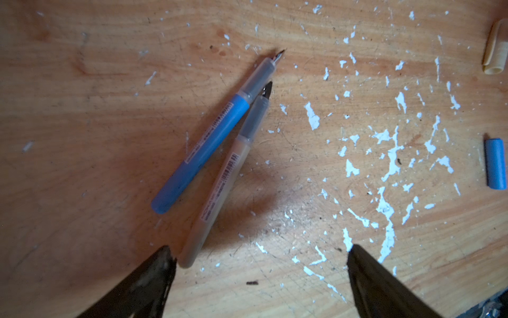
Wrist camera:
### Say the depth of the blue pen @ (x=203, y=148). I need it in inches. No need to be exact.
Maybe 4 in.

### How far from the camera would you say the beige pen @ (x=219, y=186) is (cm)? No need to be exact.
About 11 cm.

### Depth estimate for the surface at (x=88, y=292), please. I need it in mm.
Depth: 101 mm.

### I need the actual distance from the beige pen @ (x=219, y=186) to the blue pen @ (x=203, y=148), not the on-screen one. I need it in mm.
roughly 24 mm

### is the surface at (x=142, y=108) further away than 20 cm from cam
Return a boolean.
false

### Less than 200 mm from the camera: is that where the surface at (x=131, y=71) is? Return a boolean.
true

